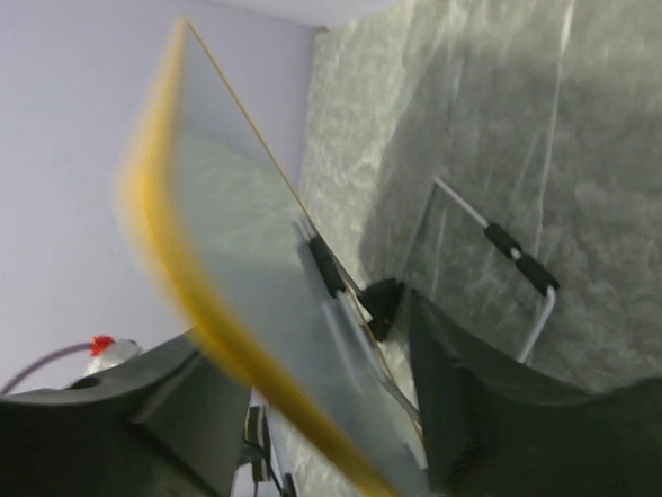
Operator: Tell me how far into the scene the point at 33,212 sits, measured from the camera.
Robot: Its depth is about 71.0 cm.
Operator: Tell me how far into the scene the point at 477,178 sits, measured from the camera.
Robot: It's about 29.6 cm away.
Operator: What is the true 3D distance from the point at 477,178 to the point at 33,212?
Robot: I get 70.4 cm.
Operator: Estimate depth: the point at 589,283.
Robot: Depth: 20.9 cm.
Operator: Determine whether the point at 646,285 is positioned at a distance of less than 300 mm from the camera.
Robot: yes
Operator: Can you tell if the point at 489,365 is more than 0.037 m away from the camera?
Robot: yes
